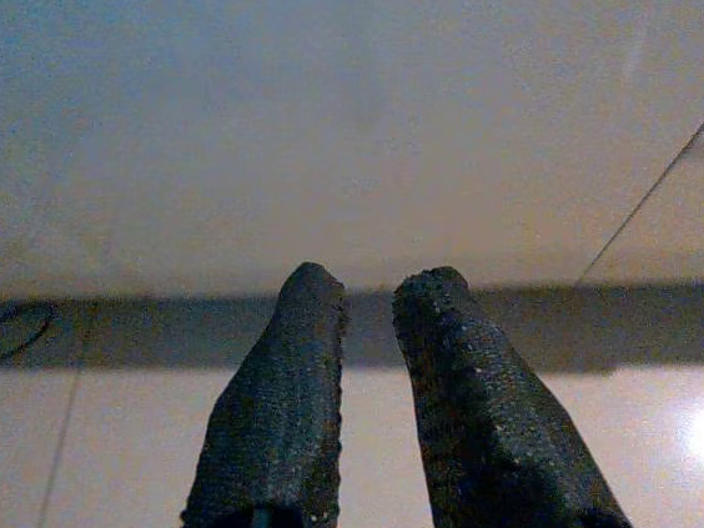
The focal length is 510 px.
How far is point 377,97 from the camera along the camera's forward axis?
0.36 m

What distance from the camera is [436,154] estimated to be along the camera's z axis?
0.42 m

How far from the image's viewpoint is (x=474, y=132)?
394mm

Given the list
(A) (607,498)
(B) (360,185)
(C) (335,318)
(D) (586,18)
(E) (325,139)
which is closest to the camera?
(A) (607,498)

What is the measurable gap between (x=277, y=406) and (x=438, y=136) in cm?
36.6

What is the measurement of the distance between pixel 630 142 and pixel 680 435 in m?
0.42

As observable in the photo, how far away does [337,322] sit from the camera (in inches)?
3.27

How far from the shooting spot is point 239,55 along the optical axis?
1.070 feet

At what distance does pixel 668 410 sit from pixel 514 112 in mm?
483

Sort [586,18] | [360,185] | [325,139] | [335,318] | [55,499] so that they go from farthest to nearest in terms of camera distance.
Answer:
[55,499], [360,185], [325,139], [586,18], [335,318]

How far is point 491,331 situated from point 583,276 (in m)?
0.66

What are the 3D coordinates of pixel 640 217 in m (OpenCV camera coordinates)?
(0.301, -0.048, 0.521)

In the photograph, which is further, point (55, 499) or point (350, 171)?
point (55, 499)

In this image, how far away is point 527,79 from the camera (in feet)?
1.13

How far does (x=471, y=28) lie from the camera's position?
0.30 metres

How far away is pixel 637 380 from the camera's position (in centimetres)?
65.4

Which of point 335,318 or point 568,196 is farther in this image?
point 568,196

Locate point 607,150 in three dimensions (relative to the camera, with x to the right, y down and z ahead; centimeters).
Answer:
(21.3, -9.5, 41.7)

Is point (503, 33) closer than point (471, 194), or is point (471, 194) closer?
point (503, 33)

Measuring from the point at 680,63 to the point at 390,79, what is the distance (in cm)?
19.4

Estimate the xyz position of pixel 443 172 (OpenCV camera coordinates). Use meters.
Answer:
(0.081, -0.081, 0.443)

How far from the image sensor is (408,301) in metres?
0.09

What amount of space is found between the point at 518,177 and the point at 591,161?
2.38 inches
